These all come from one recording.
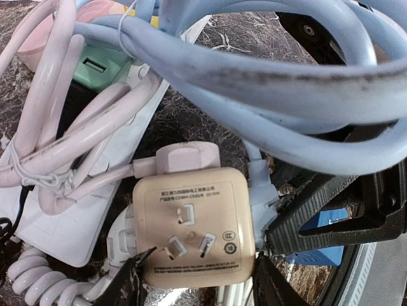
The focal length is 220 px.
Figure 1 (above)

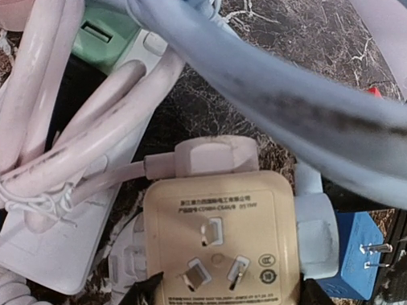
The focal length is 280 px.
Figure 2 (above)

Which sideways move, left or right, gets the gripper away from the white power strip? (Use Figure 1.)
right

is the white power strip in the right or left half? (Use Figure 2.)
left

